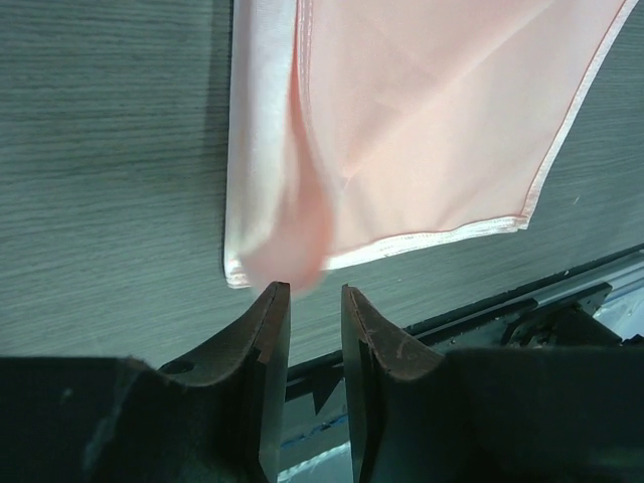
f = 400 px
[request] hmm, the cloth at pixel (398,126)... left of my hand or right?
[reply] right
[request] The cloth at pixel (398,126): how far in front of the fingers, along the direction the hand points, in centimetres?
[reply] about 9.5 centimeters
